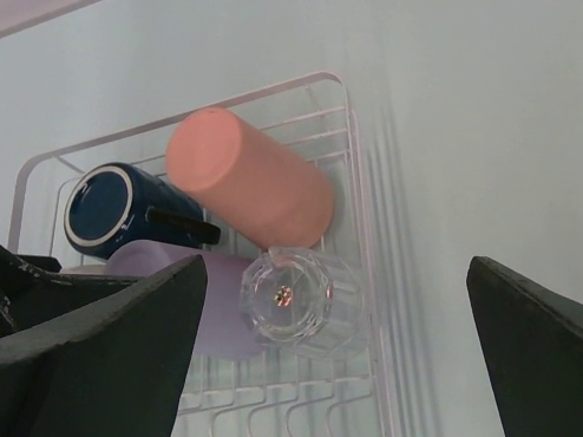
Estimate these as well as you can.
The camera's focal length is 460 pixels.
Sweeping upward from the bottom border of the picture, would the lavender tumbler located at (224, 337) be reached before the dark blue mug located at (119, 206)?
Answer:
yes
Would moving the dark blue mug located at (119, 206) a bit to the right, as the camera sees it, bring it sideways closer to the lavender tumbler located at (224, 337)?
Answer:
yes
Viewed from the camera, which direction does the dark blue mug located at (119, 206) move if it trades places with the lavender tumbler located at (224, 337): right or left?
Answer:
right
